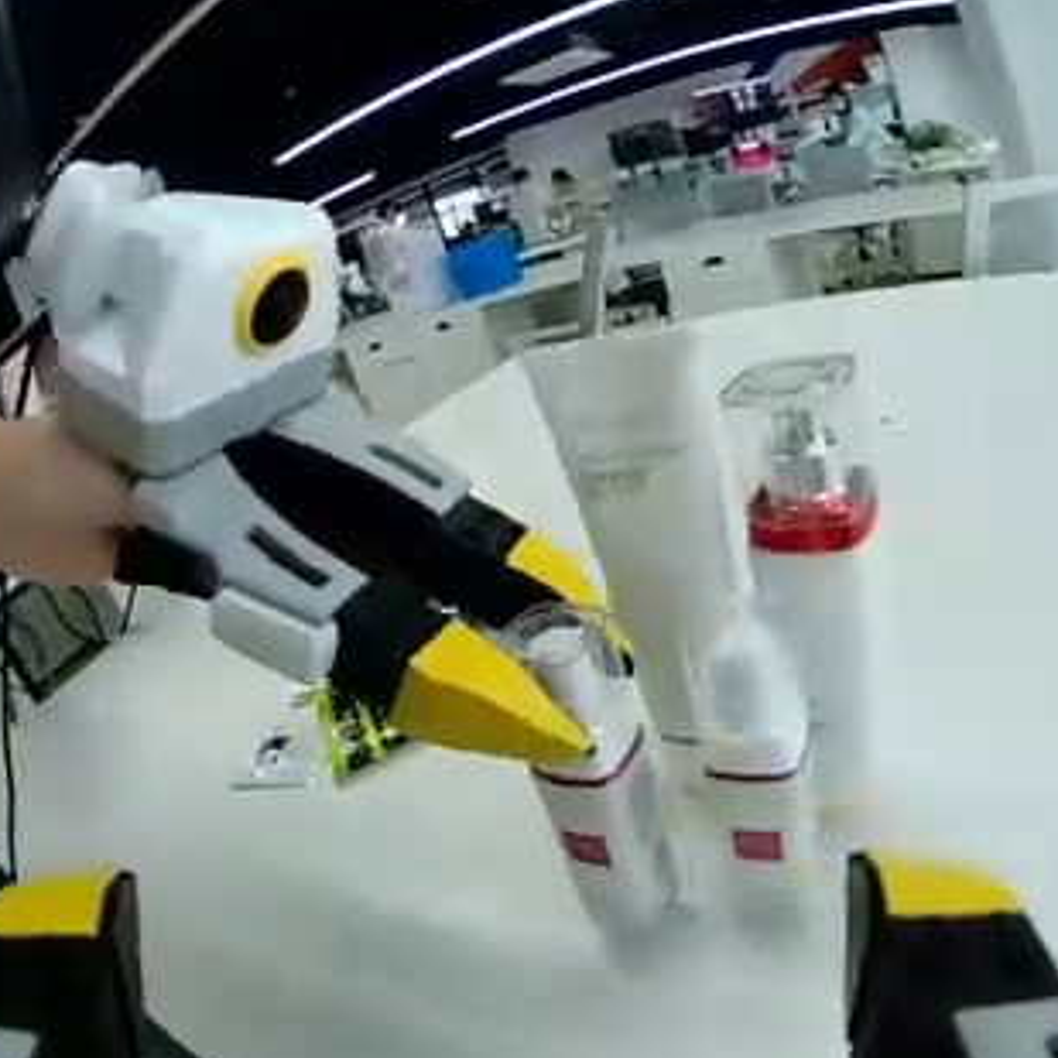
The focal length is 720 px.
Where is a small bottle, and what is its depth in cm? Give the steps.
Location: (600, 799)
Opposite edges: (535, 781), (652, 752)
Size in the image = √((652 - 535)² + (781 - 752)²) = 121 px
True size ≈ 3.3 cm
Distance = focal length · true size / size in the image = 720 · 3.3 / 121 = 19.6 cm
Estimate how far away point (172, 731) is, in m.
0.486
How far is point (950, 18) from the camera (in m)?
3.373
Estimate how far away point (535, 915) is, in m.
0.252
